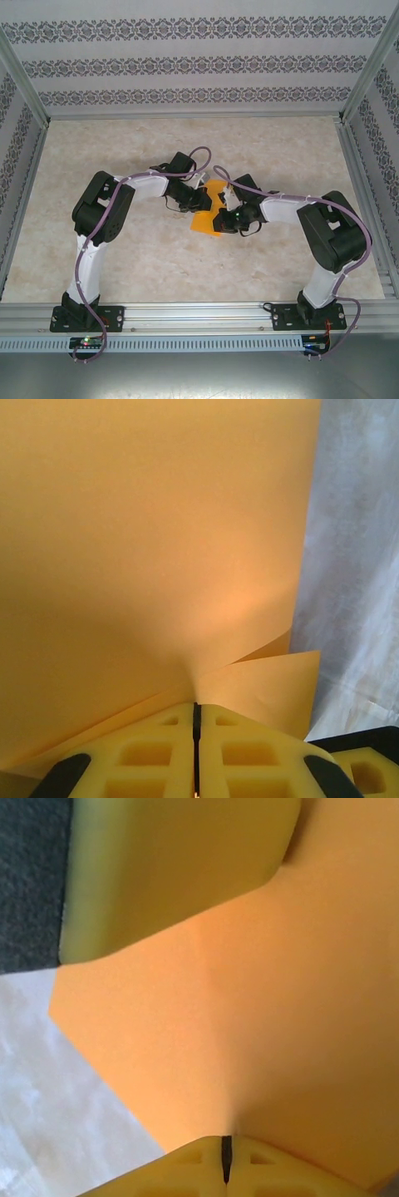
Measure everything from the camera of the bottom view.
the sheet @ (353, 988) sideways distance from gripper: Right by 2 centimetres
